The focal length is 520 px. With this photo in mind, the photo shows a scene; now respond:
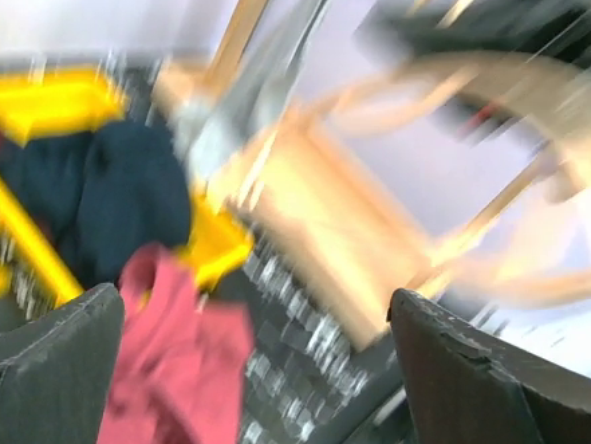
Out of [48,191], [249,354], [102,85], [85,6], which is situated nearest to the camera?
[48,191]

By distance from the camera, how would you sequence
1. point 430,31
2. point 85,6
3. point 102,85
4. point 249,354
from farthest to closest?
point 85,6, point 102,85, point 249,354, point 430,31

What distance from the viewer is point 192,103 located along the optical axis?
84.4 cm

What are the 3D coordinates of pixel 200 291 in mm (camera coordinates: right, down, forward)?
(-122, 89, 662)

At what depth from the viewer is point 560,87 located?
313mm

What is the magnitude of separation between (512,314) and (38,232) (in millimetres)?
793

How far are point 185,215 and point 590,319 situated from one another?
47.1 centimetres

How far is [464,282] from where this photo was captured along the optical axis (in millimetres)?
952

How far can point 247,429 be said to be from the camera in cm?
56.8

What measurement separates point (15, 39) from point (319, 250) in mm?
564

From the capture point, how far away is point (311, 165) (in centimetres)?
97.9

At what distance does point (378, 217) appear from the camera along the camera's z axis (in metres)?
0.938

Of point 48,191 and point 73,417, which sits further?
point 48,191

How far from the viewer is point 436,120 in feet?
3.032

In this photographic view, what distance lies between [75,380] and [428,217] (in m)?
0.920

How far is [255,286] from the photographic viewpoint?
0.718 metres

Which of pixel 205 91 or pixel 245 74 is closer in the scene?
pixel 245 74

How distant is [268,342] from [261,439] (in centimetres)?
12.6

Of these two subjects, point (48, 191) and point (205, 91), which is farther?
point (205, 91)

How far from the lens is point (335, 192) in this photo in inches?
37.64

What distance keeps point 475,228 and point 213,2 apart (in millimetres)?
665

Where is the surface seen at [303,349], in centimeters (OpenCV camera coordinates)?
(1.0, 16.7, 68.4)

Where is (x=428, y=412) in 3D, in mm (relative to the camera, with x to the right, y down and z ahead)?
(30, 43, 120)
